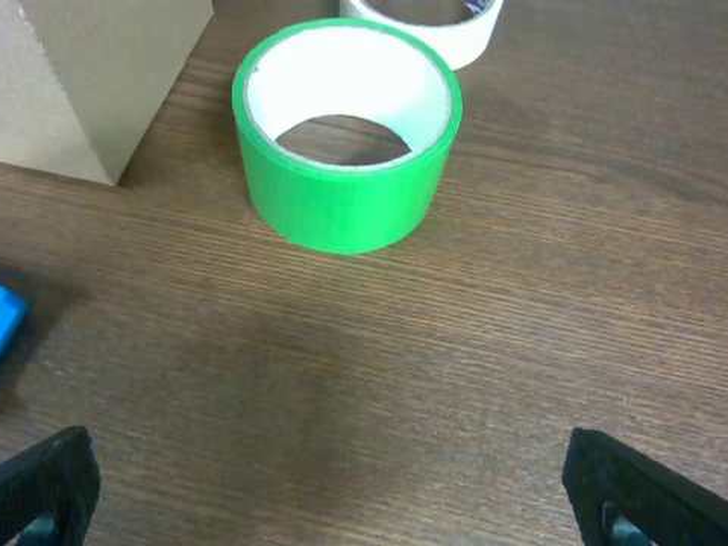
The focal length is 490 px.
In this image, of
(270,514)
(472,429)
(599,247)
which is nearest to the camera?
(270,514)

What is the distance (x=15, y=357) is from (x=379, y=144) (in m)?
0.182

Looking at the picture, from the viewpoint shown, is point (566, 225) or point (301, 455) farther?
point (566, 225)

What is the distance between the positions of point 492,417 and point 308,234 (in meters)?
0.101

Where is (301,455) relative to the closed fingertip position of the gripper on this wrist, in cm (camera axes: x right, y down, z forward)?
(-1.7, 3.0, 7.9)

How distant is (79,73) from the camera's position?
6.71 inches

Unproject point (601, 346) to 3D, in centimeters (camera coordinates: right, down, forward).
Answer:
(9.6, 3.0, 20.5)

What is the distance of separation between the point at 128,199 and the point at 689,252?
10.10 inches

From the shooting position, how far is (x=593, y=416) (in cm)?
19.1

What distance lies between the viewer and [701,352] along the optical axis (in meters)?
0.208

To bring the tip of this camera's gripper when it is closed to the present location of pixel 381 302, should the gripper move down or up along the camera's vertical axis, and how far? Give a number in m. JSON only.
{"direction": "up", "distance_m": 0.022}

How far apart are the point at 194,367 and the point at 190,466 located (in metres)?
0.036

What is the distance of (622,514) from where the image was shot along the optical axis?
0.081m

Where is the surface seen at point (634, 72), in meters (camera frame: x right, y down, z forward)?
(0.154, -0.115, 0.288)

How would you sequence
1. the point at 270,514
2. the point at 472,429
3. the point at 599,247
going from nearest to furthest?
the point at 270,514
the point at 472,429
the point at 599,247

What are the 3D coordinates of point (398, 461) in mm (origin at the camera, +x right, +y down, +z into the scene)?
(12, 67, 176)

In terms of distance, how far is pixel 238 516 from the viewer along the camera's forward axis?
163 millimetres

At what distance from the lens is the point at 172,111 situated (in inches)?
9.58

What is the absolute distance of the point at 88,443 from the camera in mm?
90

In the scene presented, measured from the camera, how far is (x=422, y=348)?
0.197 metres

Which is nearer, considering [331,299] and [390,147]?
[331,299]

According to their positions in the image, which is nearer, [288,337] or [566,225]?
[288,337]

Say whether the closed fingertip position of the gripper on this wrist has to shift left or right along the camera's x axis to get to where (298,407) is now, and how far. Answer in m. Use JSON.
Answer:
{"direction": "left", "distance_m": 0.019}

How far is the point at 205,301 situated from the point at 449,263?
0.343 feet

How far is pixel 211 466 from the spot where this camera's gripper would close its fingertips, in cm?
9.4

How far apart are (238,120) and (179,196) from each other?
61mm

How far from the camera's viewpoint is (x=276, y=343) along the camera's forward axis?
7.57 inches
